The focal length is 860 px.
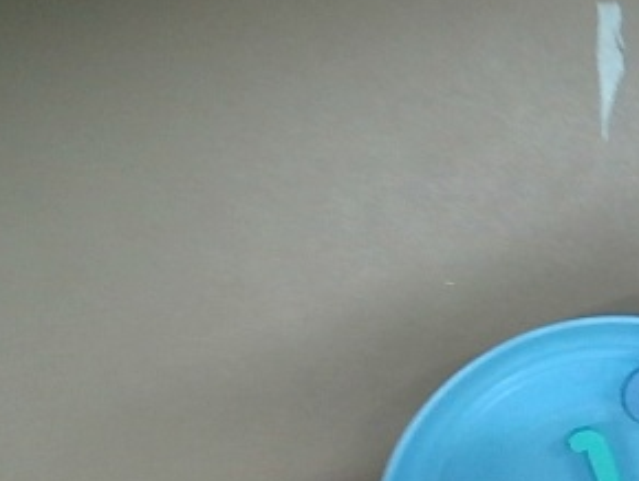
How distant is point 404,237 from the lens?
360mm

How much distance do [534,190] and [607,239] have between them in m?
0.036

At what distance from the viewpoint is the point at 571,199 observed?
34.7 cm

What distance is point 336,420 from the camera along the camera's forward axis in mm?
363

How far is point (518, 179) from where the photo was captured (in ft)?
1.154

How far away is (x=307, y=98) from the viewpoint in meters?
0.368

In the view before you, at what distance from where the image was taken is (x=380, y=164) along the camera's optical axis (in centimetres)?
36.2

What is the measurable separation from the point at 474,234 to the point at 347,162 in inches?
2.38

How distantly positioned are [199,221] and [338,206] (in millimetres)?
58

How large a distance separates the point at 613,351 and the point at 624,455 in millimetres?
46

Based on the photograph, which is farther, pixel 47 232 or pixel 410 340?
pixel 47 232

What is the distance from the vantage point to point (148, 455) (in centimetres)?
37.8

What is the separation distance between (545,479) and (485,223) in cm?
11.1

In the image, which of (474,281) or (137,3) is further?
(137,3)

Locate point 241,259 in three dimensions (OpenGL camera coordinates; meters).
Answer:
(-0.031, -0.009, -0.372)

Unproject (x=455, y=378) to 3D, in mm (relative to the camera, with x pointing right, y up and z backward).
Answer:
(53, -54, -329)

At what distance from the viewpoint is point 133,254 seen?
0.380 m

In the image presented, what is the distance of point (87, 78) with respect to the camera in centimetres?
38.4

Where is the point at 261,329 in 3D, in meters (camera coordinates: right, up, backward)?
(-0.024, -0.038, -0.370)

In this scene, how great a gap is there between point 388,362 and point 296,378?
0.040m

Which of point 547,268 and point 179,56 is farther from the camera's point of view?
point 179,56
